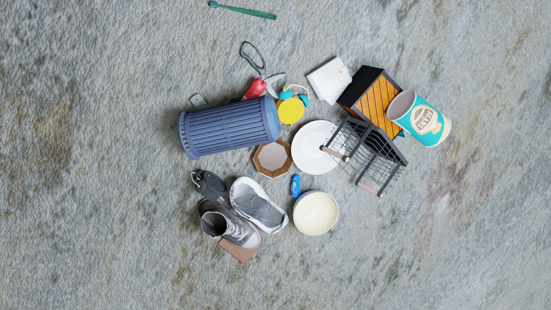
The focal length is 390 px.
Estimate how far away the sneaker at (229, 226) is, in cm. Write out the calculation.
Edges: (197, 207), (259, 246)
Real size across the line of sight ≈ 22.2 cm
Apparent size = sqrt((259 - 197)^2 + (246 - 207)^2) = 73 px
Depth = focal length * real size / apparent size = 390 * 22.2 / 73 = 118.6 cm
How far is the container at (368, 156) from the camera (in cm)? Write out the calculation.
Edges: (334, 131), (398, 178)
Real size across the line of sight ≈ 23.6 cm
Apparent size = sqrt((398 - 334)^2 + (178 - 131)^2) = 79 px
Depth = focal length * real size / apparent size = 390 * 23.6 / 79 = 116.5 cm
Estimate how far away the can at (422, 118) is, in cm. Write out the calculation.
Edges: (392, 99), (446, 137)
Real size across the line of sight ≈ 18.1 cm
Apparent size = sqrt((446 - 392)^2 + (137 - 99)^2) = 66 px
Depth = focal length * real size / apparent size = 390 * 18.1 / 66 = 107.0 cm
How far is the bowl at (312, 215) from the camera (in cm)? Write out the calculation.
Edges: (292, 212), (338, 212)
Real size across the line of sight ≈ 15.0 cm
Apparent size = 338 - 292 = 46 px
Depth = focal length * real size / apparent size = 390 * 15.0 / 46 = 127.2 cm
